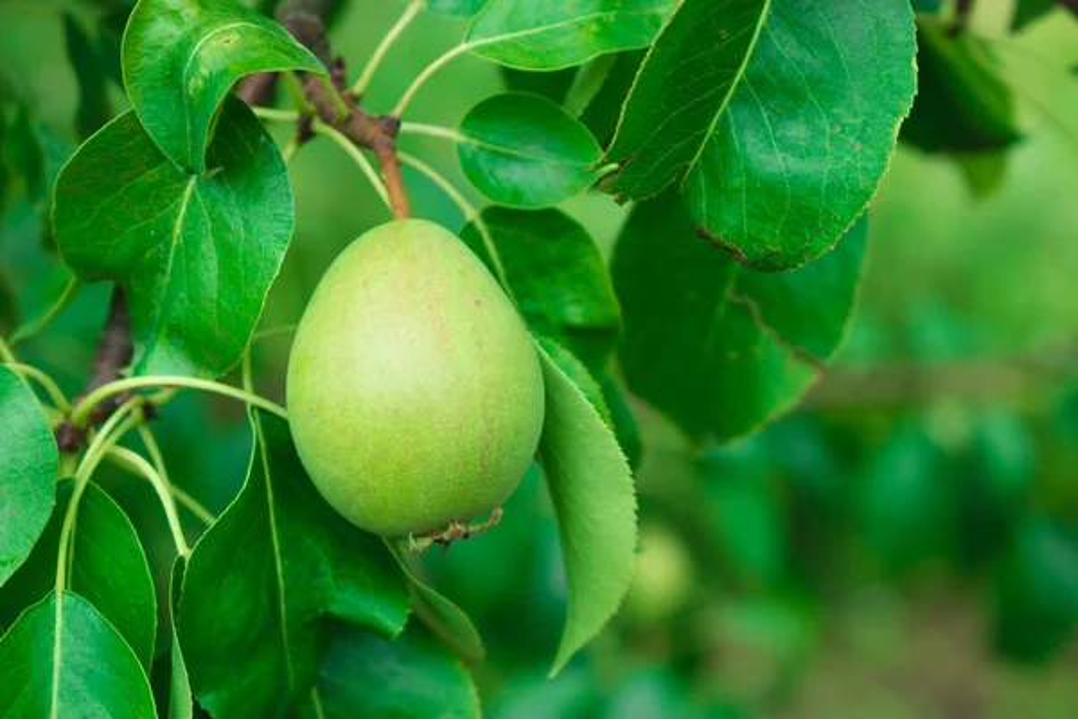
- depth from camera for the green leaf located at (586,509)
Give it in cm. Roughly is fine. Spell it out.
- thirty-nine centimetres
- What's the distance to the small unripe fruit located at (414,385) from the camera position (cm)? Roughly is fine. Spell it out.
- thirty-six centimetres
- Tell me if the spot at (656,378) is nearer to the camera than 90 centimetres.
- yep
